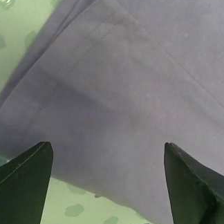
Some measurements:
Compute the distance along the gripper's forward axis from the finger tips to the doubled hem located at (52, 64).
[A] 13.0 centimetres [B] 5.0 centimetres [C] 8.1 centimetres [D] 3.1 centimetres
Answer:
[B]
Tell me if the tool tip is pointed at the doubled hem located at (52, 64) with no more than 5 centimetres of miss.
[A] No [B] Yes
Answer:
[B]
